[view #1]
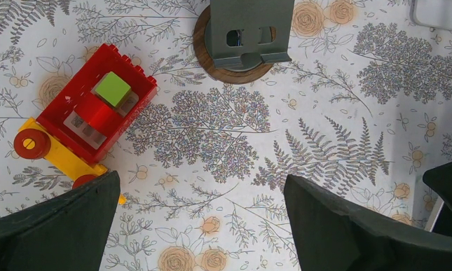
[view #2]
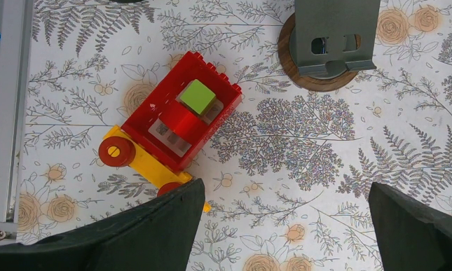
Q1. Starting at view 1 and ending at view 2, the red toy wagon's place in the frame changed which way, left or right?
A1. right

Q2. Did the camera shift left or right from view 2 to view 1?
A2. right

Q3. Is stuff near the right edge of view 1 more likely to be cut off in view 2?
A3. yes

